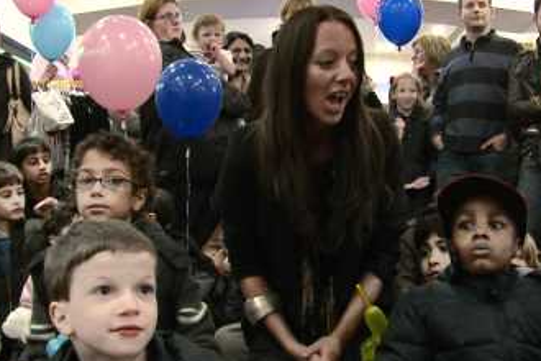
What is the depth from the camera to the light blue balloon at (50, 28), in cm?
550.4
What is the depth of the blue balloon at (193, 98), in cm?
356.2
